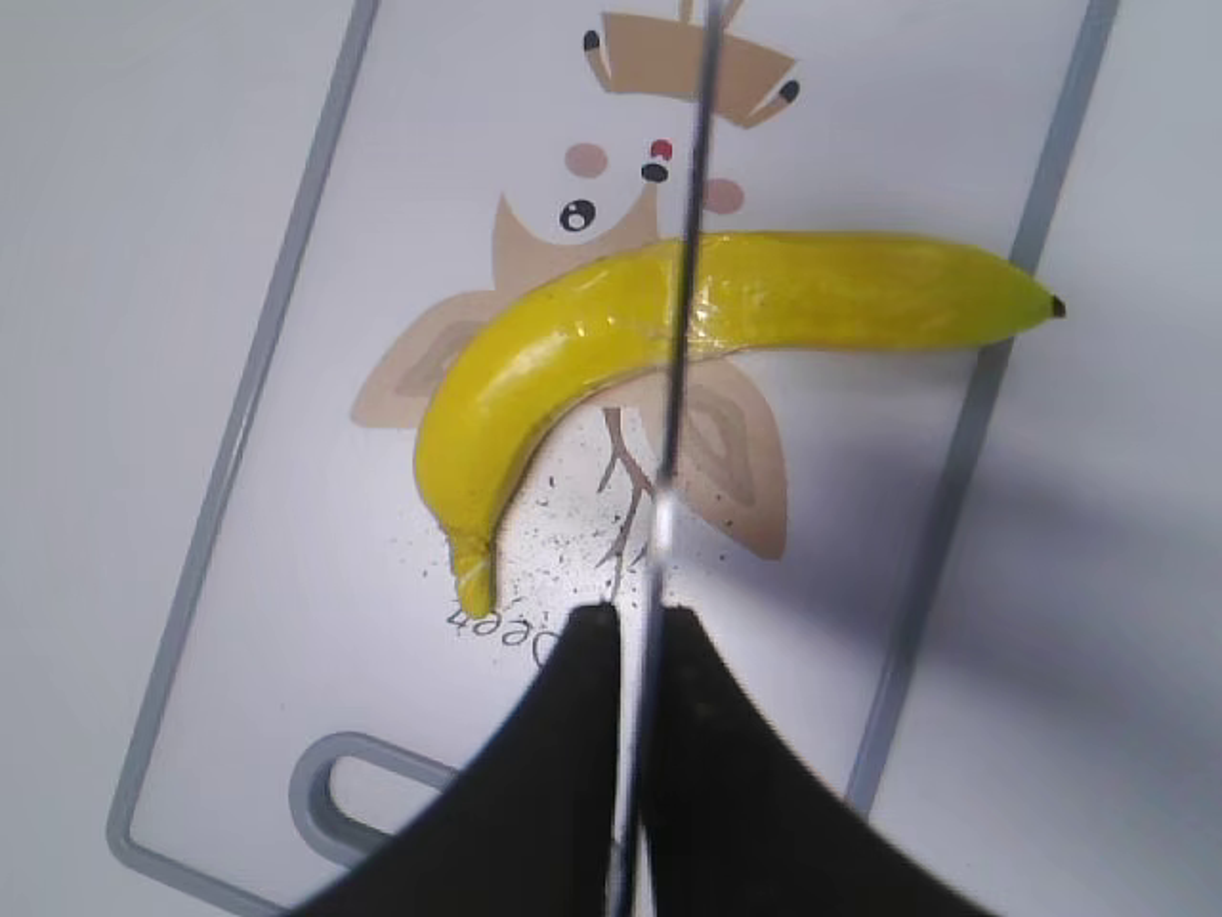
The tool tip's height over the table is 16.5 centimeters.
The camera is 28.4 centimeters above the table.
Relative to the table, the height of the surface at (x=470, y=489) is 2.8 centimeters.
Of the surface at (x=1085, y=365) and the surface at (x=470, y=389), the surface at (x=470, y=389) is higher.
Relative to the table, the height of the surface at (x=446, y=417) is 3.4 centimeters.
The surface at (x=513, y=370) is 3.7 centimeters above the table.
